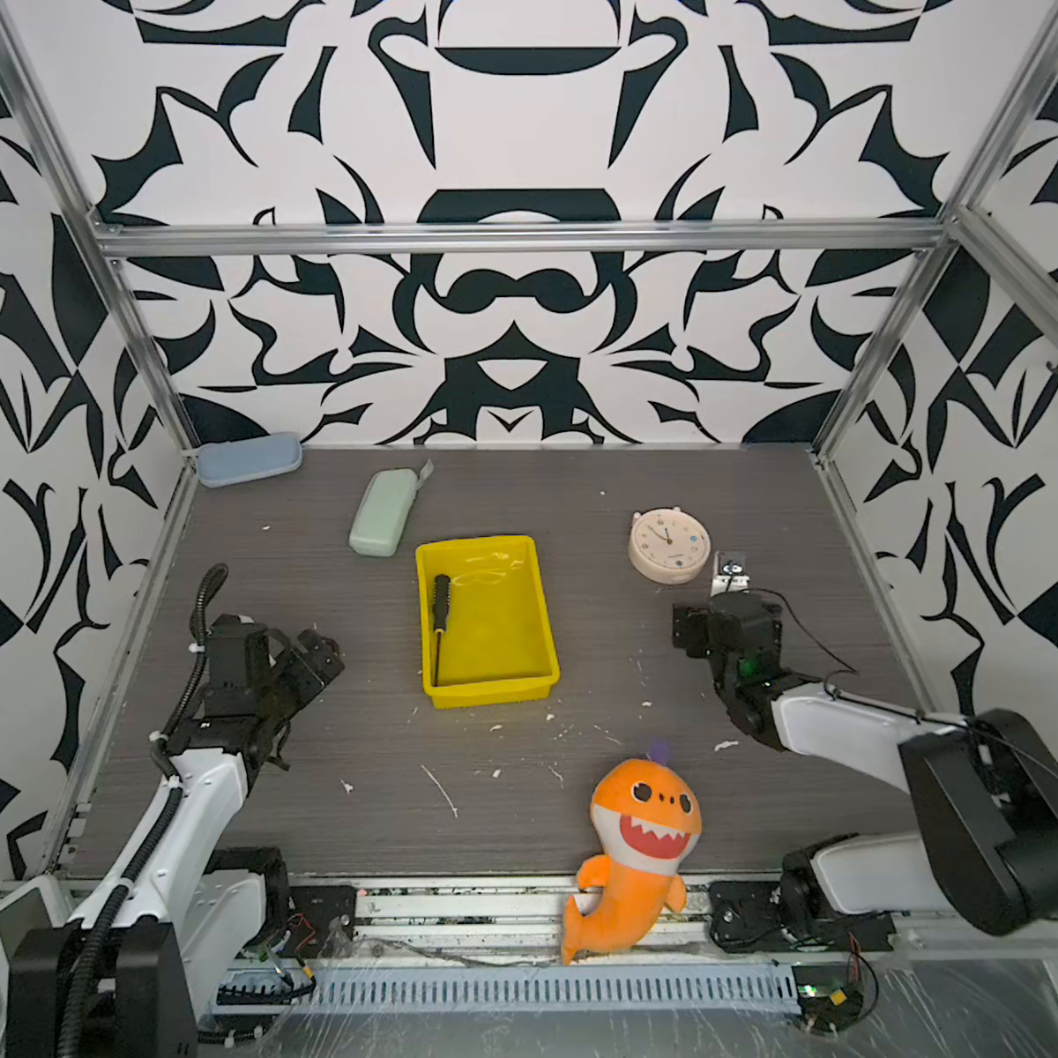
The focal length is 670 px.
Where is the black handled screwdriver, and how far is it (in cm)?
(443, 581), 102.6 cm
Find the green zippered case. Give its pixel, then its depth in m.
(381, 520), 1.085 m
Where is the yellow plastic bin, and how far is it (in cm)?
(485, 621), 101.6 cm
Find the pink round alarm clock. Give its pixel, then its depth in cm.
(666, 544), 107.0 cm
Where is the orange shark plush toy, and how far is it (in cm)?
(644, 808), 75.6 cm
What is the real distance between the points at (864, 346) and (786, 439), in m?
0.209
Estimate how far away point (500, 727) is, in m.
0.902
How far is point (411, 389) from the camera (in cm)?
118.6
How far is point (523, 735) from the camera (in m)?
0.900
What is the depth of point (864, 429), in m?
1.173
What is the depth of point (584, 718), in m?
0.911
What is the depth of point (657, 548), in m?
1.058
